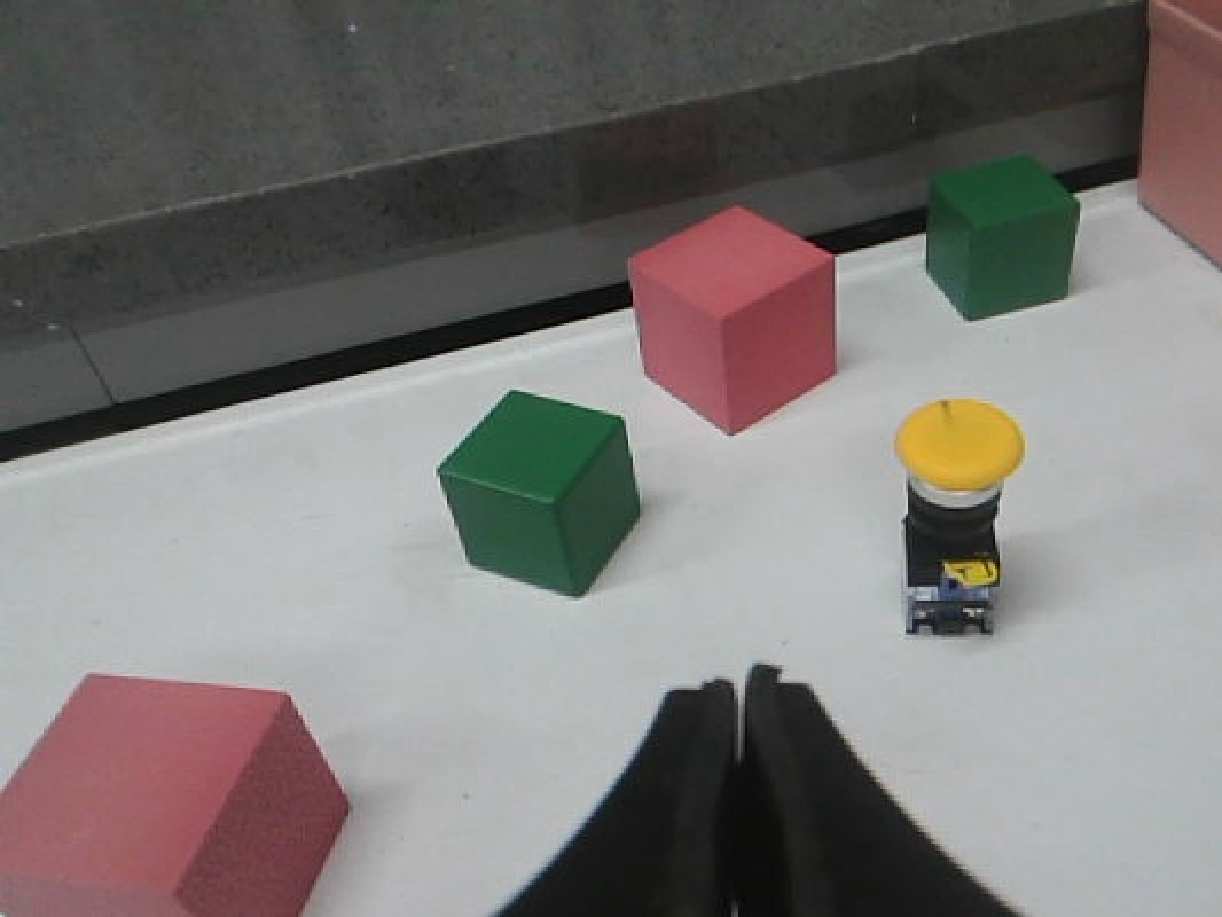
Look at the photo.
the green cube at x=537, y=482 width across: 3 inches
